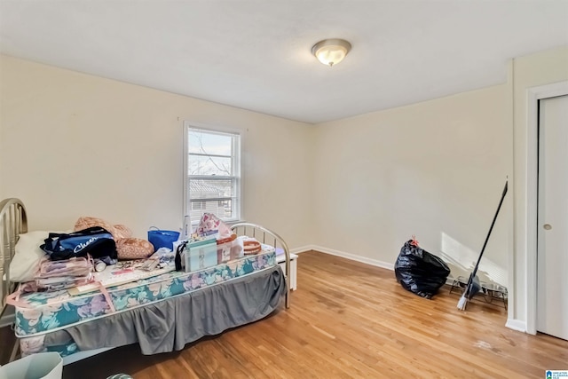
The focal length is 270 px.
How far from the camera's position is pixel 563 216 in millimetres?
2203

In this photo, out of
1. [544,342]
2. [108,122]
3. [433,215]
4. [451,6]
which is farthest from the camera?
[433,215]

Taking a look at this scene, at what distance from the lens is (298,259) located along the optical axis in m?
4.55

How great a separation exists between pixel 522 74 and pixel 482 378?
2487mm

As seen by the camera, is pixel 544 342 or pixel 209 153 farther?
pixel 209 153

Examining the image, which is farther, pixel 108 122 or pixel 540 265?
pixel 108 122

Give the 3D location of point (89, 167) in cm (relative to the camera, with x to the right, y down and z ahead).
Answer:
(-208, -24, 284)

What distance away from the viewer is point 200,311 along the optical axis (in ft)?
7.09

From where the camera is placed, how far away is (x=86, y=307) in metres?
1.67

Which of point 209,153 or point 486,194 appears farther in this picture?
point 209,153

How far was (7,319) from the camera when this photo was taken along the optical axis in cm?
230

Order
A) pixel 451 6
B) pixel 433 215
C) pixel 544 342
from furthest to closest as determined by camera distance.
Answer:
pixel 433 215 > pixel 544 342 > pixel 451 6

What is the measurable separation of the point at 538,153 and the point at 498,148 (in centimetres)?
81

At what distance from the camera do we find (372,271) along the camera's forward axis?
3967 mm

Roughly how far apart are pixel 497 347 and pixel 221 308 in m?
2.26

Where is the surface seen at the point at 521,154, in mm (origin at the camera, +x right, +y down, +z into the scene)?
(2100, -306, 2359)

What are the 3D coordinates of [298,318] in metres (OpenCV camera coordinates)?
(0.14, 1.26, 2.61)

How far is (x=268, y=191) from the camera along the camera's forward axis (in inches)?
176

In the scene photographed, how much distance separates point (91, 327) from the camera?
168 centimetres

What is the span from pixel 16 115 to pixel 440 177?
4.70 metres

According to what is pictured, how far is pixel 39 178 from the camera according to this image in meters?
2.58

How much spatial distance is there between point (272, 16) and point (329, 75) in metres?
1.12

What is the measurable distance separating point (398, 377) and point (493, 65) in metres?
2.84
